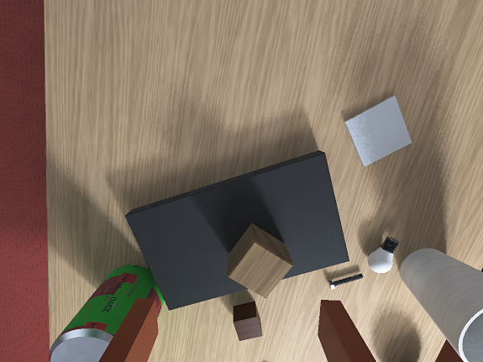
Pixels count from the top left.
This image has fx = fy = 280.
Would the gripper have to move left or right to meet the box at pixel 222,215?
Left.
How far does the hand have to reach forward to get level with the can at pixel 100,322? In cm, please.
Approximately 6.2 cm.
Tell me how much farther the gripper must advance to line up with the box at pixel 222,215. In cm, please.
Approximately 13.6 cm.
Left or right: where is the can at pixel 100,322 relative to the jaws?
Left.
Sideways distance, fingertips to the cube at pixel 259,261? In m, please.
Right by 0.019 m.
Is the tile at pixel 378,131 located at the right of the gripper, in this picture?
Yes.
